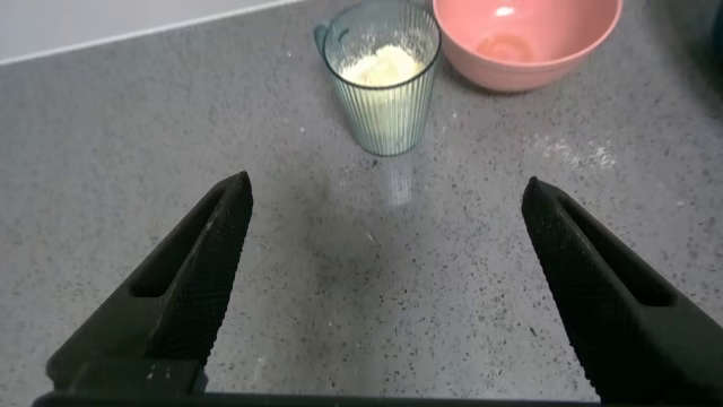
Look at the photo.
please estimate depth for point x=506, y=379 263 mm
Report the depth value at point x=237, y=378. 287 mm
What's the depth to point x=356, y=163? 345 mm
What's the distance to point x=255, y=329 from the camera position? 300 mm
between point x=219, y=360 and point x=147, y=92 which is further from camera Point x=147, y=92
